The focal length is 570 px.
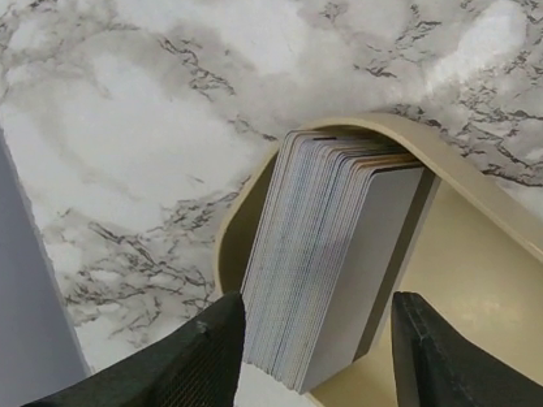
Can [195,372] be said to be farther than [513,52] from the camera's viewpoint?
No

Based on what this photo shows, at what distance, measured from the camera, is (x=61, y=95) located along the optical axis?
0.958ft

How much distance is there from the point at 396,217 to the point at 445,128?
43mm

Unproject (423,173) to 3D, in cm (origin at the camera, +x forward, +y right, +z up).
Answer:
(19.4, 5.4, 1.1)

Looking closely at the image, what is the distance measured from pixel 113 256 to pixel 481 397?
0.827 ft

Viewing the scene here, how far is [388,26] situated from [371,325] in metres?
0.116

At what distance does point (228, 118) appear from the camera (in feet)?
0.824

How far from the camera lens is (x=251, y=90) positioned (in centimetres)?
24.3

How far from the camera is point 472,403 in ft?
0.234

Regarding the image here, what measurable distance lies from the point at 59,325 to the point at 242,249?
0.194 m

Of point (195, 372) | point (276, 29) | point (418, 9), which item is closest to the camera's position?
point (195, 372)

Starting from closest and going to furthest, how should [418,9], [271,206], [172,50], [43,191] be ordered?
1. [271,206]
2. [418,9]
3. [172,50]
4. [43,191]

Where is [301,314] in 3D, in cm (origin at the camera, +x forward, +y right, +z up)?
(18.7, 1.0, -3.7)

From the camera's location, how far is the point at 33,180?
0.315 metres

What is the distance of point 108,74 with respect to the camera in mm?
276

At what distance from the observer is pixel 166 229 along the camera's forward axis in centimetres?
28.2

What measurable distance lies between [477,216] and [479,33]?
6.6 centimetres

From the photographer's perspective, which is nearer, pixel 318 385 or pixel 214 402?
pixel 214 402

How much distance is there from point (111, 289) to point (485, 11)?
8.89 inches

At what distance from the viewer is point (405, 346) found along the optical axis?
0.112m

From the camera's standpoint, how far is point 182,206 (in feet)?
0.896

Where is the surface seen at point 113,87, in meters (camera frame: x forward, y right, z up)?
(0.276, -0.072, 0.053)

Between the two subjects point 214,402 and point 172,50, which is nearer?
point 214,402
